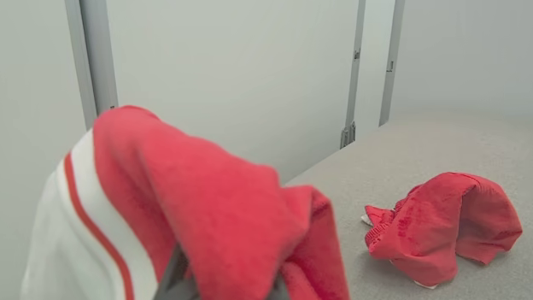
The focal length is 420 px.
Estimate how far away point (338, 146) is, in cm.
164.1
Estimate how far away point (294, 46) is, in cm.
118.9
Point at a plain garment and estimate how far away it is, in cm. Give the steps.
Location: (443, 228)
Edge pixels: (375, 257), (509, 199)
Span in pixels = √((509 - 375)² + (257 - 199)²) = 146 px
Physical span ≈ 17.1 cm
Distance from the camera = focal length · physical span / span in pixels = 420 · 17.1 / 146 = 49.2 cm
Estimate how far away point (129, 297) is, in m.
0.103
